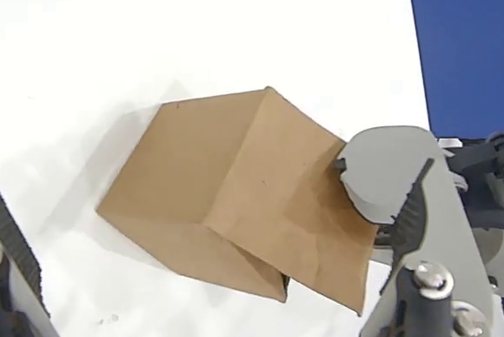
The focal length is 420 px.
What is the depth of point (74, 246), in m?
0.218
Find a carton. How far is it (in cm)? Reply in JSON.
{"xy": [224, 190], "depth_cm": 17.2}
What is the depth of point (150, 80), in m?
0.252
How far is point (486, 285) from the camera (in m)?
0.084
